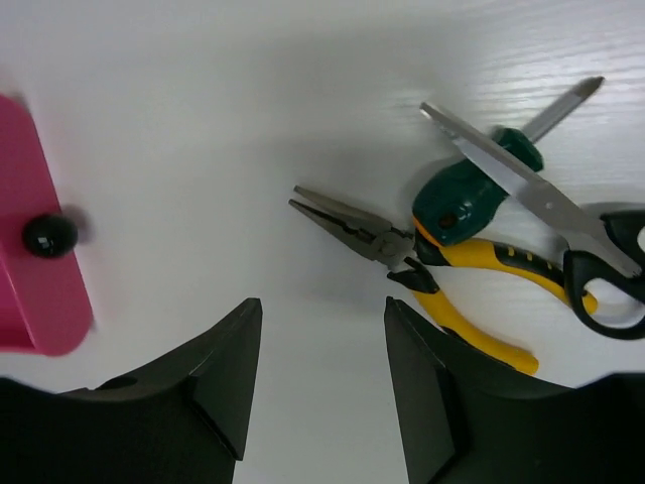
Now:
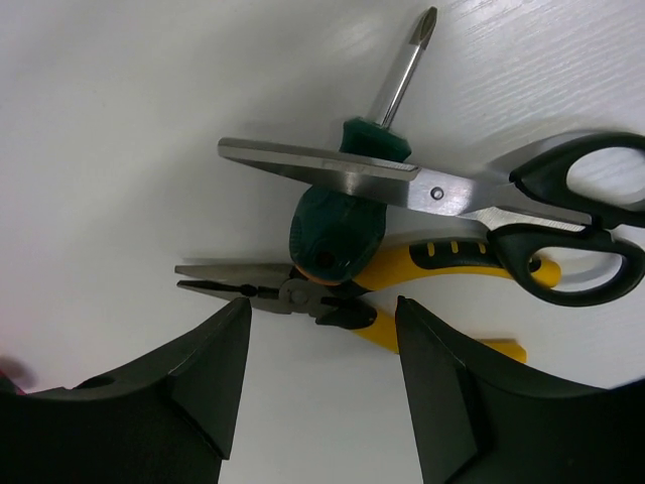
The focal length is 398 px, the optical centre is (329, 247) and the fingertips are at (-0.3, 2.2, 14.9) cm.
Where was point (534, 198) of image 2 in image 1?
[612, 238]
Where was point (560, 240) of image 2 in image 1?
[614, 278]
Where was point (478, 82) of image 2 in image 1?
[602, 142]
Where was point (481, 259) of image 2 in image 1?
[546, 273]
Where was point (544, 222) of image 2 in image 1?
[608, 260]
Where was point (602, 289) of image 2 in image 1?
[621, 330]
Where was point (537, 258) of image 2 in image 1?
[584, 289]
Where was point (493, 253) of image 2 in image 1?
[563, 269]
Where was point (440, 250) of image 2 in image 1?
[518, 255]
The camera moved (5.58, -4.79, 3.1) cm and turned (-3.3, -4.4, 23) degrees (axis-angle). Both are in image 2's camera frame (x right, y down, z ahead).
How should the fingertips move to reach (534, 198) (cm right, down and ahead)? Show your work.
In image 1: (612, 238)
Lens distortion: small
With the camera's turn undone = (612, 238) rotated by (3.3, 4.4, -23) degrees = (630, 90)
Parallax in y = 90 − 198 = -108 px
Pixels from centre = 90 − 247 = -157 px
Depth = (focal length × move down − pixels from centre × move ahead) / parallax = (398 × (-4.79) − (-157) × 3.1) / (-108) = (-1906.42 − (-486.7)) / (-108) = -1419.72 / (-108) = 13.1 cm
Right of the camera = (x − centre x) × depth / focal length = (534 − 329) × 13.1 / 398 = 6.7 cm
Down from the camera = (y − centre y) × depth / focal length = (198 − 247) × 13.1 / 398 = -1.6 cm
Offset = (right, down, depth) − fingertips = (6.7, -1.6, 13.1) − (-0.3, 2.2, 14.9) = (7.0, -3.8, -1.8) cm
If I closed now, would that point be between the fingertips? no
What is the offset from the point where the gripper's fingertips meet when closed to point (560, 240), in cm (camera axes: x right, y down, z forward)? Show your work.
In image 1: (614, 278)
Lens distortion: small
With the camera's turn undone = (614, 278) rotated by (3.3, 4.4, -23) degrees = (648, 129)
Parallax in y = 129 − 240 = -111 px
Pixels from centre = 129 − 247 = -118 px
Depth = (focal length × move down − pixels from centre × move ahead) / parallax = (398 × (-4.79) − (-118) × 3.1) / (-111) = (-1906.42 − (-365.8)) / (-111) = -1540.62 / (-111) = 13.9 cm
Right of the camera = (x − centre x) × depth / focal length = (560 − 329) × 13.9 / 398 = 8.1 cm
Down from the camera = (y − centre y) × depth / focal length = (240 − 247) × 13.9 / 398 = -0.2 cm
Offset = (right, down, depth) − fingertips = (8.1, -0.2, 13.9) − (-0.3, 2.2, 14.9) = (8.4, -2.4, -1.0) cm
If I closed now, would that point be between the fingertips? no
